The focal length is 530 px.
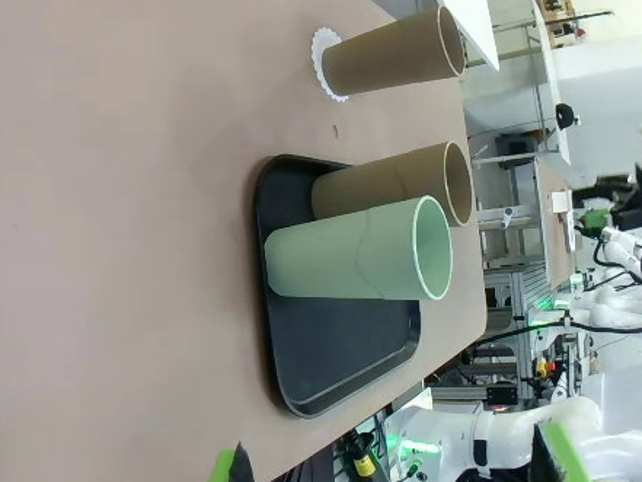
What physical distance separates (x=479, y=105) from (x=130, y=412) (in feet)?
13.971

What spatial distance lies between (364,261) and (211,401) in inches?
6.73

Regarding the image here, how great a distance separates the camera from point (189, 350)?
405mm

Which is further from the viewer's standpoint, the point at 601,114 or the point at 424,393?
the point at 601,114

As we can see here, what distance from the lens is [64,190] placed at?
12.75 inches

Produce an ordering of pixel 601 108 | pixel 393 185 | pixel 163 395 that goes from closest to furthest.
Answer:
1. pixel 163 395
2. pixel 393 185
3. pixel 601 108

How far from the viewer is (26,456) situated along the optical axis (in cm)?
27.4

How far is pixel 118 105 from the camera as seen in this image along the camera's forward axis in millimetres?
367

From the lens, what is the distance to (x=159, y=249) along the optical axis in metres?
0.392

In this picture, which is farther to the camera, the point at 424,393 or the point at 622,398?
the point at 622,398

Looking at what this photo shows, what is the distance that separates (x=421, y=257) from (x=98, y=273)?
0.901 ft

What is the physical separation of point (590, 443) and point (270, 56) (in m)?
0.796

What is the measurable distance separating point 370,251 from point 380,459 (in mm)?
610

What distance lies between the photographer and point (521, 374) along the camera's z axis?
230.4 centimetres

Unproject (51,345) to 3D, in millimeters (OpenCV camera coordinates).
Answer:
(-174, 66, 304)

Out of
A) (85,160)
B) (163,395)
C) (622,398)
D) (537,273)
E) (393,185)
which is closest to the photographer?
(85,160)

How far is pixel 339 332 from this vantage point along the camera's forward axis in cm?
59.2

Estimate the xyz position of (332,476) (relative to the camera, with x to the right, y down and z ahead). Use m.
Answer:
(0.012, 0.369, 0.773)

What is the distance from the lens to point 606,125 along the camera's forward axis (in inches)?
189.26

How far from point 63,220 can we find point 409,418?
0.871m

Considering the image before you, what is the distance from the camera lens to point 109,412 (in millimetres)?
334

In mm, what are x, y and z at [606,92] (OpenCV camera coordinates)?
(2350, -1259, 3831)

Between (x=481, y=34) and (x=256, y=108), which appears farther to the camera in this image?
(x=481, y=34)
